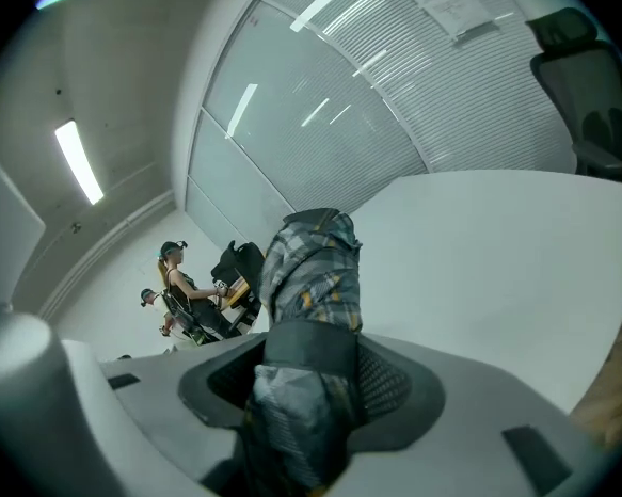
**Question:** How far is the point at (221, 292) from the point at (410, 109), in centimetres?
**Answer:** 200.0 centimetres

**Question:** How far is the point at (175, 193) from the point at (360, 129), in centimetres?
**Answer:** 282.8 centimetres

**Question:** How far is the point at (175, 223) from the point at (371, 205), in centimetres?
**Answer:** 304.4 centimetres

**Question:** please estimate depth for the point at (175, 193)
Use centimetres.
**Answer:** 211.0 centimetres

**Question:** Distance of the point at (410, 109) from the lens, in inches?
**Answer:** 23.7 inches

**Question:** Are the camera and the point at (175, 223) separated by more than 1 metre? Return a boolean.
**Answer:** true

